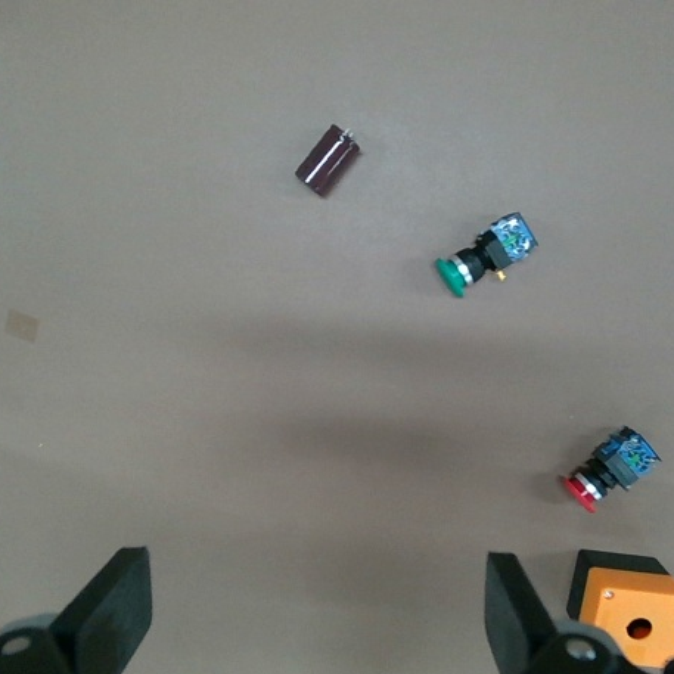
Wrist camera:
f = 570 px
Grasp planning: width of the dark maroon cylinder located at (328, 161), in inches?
1.2
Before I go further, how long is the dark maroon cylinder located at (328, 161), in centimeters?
5.4
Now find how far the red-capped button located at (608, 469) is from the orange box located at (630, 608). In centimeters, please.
11.7
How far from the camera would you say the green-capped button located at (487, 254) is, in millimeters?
467
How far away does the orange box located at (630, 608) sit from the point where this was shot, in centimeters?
48.3
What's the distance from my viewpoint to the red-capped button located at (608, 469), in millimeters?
502
